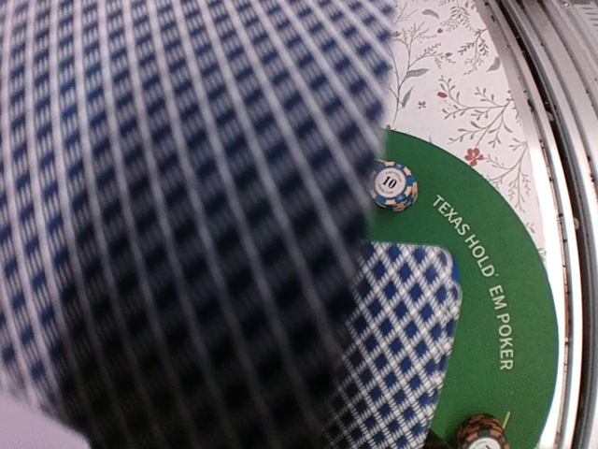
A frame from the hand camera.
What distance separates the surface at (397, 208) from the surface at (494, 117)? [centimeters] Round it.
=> 14
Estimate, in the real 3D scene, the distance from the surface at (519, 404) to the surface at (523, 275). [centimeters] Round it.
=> 11
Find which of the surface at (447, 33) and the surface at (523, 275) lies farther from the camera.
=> surface at (447, 33)
